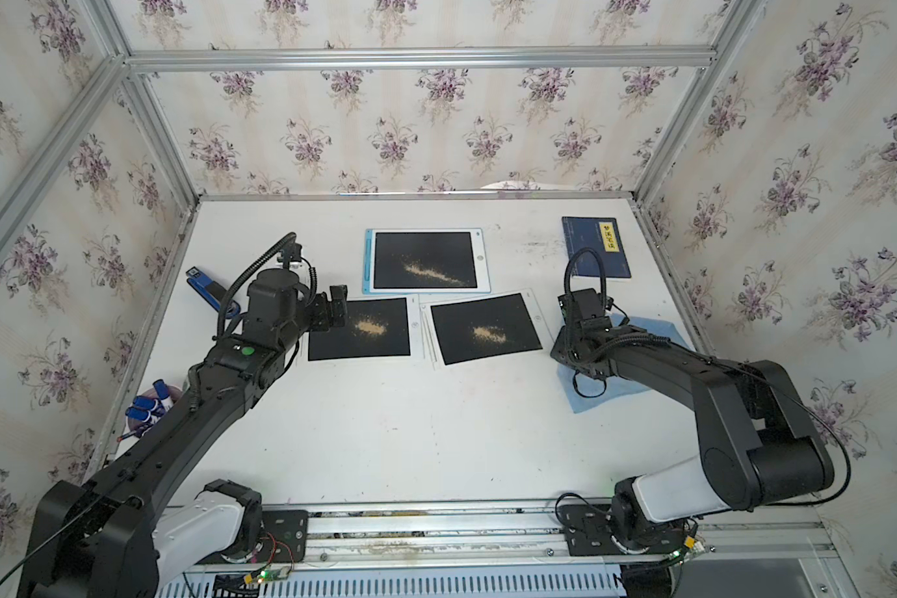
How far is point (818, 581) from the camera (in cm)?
71.9
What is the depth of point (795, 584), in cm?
72.6
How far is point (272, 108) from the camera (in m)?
1.09
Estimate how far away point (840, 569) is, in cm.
73.2
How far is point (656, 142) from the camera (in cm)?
116.3
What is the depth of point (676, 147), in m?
1.13
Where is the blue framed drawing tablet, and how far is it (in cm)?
(397, 262), 109.8 cm
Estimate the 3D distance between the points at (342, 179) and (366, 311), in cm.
39.1
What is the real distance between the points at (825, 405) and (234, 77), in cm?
124.3
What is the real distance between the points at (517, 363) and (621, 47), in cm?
68.3
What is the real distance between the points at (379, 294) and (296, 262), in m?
0.35
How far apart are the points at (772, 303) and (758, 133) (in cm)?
32.3
